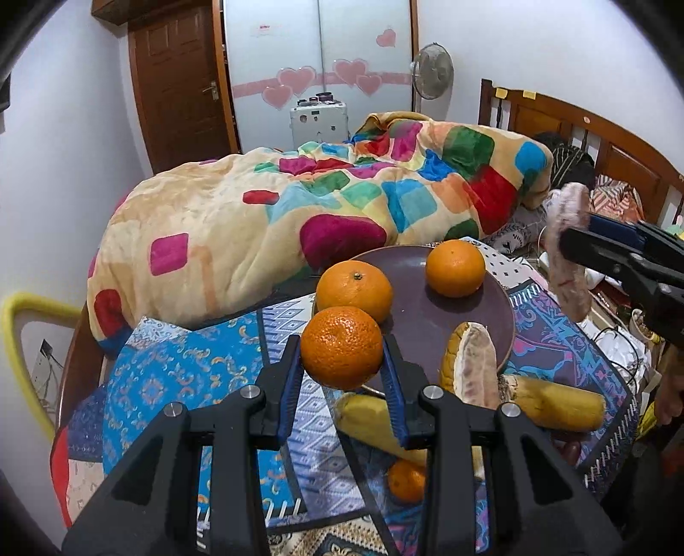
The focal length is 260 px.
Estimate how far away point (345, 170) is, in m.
0.670
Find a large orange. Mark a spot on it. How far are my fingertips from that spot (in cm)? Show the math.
Where the fingertips would meet: pixel (342, 344), depth ~ 13.1 cm
Large orange: pixel (340, 338), depth ~ 10.0 cm
Forward = object depth - fingertip depth = 10.0 - 13.1 = -3.1 cm
Right of the fingertips ~ -0.1 cm
Down from the fingertips ~ -1.0 cm
Distance = sqrt(forward**2 + right**2 + down**2) = sqrt((-3.1)**2 + (-0.1)**2 + (-1.0)**2) = 3.3 cm
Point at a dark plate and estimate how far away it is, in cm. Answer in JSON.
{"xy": [423, 319], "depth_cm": 24.6}
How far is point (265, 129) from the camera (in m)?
1.681
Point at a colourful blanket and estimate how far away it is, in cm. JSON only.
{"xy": [200, 242], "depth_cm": 43.8}
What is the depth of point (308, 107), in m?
1.400
